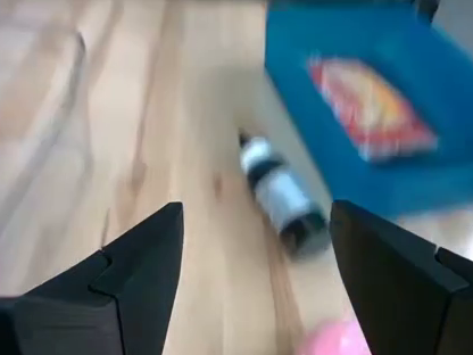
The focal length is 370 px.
[request] If the items were listed from top to bottom as they appear in the image, would the donut come after the black bottle at (279, 197)?
[reply] yes
[request] During a left-to-right gripper sweep in the camera's view, is the donut reached after or before the gripper's present spot?
[reply] after
[request] In a right-to-left scan of the image, is the donut met after or before the midpoint?
[reply] before
